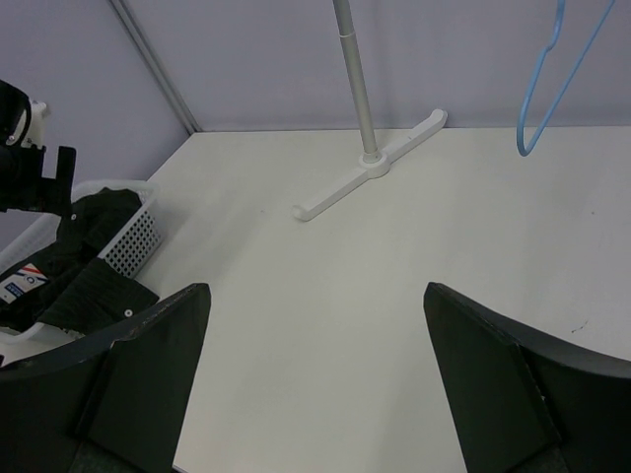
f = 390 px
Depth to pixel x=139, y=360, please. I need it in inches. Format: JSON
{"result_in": 3.7}

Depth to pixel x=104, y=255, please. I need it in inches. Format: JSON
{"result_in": 24.4}

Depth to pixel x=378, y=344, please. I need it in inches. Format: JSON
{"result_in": 19.4}

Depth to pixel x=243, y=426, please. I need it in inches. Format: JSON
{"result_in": 18.5}

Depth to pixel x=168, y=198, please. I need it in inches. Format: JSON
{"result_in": 34.7}

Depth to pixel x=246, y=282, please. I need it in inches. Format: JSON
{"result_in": 24.9}

